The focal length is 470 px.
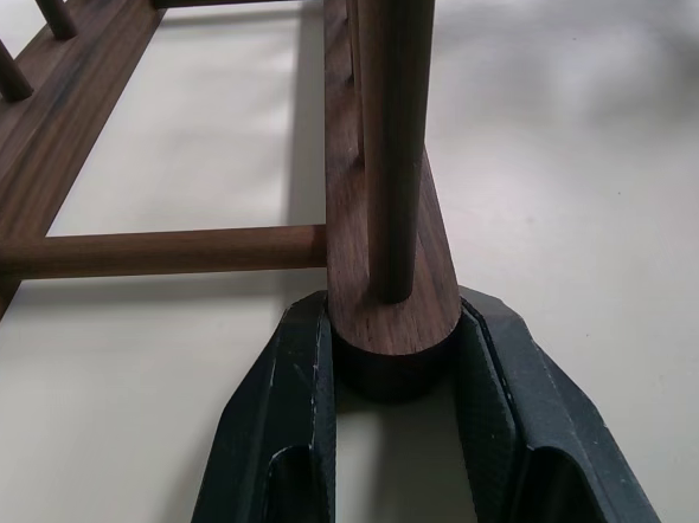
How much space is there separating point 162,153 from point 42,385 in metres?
0.078

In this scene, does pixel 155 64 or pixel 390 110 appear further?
pixel 155 64

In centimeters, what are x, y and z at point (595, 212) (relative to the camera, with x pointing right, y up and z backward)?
(6.4, 1.3, -12.1)

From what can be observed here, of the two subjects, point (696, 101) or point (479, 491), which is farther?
point (696, 101)

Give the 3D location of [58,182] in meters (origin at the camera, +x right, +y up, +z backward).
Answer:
(-0.087, 0.024, -0.137)

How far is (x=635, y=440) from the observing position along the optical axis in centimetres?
8.6

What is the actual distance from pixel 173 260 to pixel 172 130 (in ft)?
0.225

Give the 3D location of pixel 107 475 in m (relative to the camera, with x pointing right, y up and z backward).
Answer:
(-0.046, -0.040, -0.087)

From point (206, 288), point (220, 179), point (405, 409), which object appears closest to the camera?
point (405, 409)

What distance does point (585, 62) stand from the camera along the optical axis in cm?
16.5

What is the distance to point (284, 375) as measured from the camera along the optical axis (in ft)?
0.227

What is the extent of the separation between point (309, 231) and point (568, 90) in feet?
0.355

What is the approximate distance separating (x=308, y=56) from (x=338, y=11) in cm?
2.0

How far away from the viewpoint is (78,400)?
3.79 inches

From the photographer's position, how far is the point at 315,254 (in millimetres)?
103

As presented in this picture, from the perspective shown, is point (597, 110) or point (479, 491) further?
point (597, 110)

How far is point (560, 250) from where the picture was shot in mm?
114

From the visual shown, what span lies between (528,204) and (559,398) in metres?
0.071

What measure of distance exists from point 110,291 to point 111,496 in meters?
0.049

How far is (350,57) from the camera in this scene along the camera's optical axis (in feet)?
0.477

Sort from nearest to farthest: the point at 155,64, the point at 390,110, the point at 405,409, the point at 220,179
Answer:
the point at 390,110 → the point at 405,409 → the point at 220,179 → the point at 155,64

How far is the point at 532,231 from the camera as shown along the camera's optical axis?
11.8 centimetres

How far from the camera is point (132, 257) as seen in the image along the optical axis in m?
0.104
